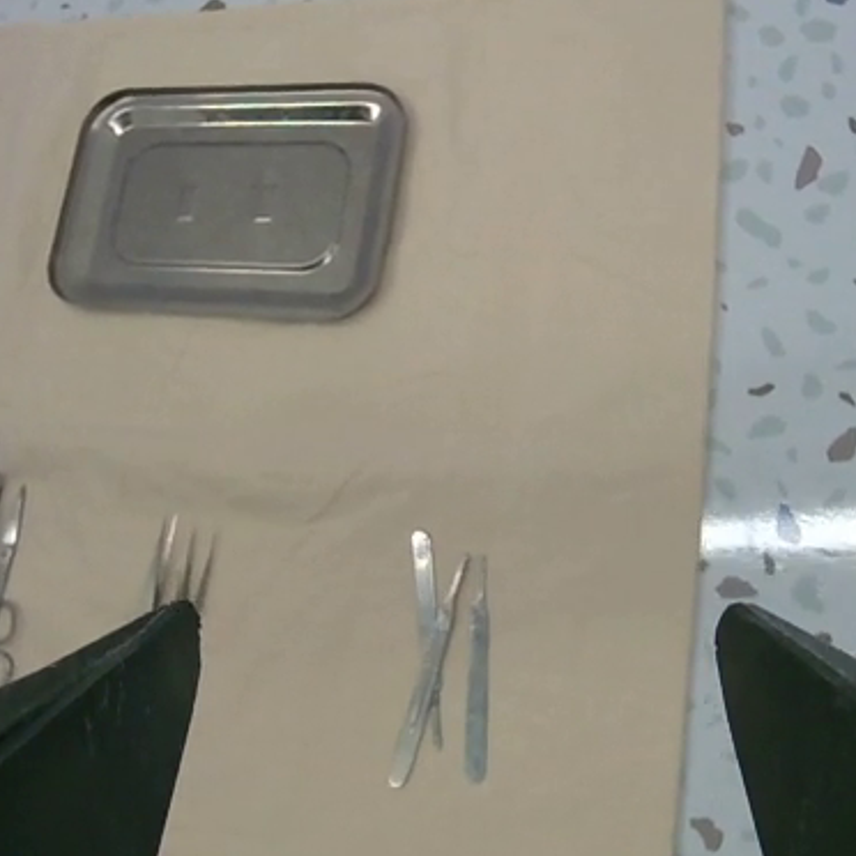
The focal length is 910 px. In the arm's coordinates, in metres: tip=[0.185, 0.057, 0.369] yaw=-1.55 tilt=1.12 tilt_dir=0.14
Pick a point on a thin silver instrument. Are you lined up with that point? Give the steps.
Thin silver instrument: at (408, 744)
Spot straight below the gripper: (629, 692)
Error right in the picture: about -0.124 m
Error up in the picture: about -0.027 m
Picture right, in the arm's axes = (cos(yaw), sin(yaw)) = (cos(-1.55), sin(-1.55)) = (0.021, -1.000)
Picture up, in the arm's axes = (-sin(yaw), cos(yaw)) = (1.000, 0.021)
Move = error right * picture right + error up * picture up = -0.124 * (0.021, -1.000) + (-0.027) * (1.000, 0.021) = (-0.030, 0.123) m
New position = tip + move = (0.185, 0.057) + (-0.030, 0.123) = (0.155, 0.180) m
Distance to move = sqrt((-0.030)^2 + 0.123^2) = 0.127 m
Lined up (within 0.02 m)? 0.127 >= 0.02, so no
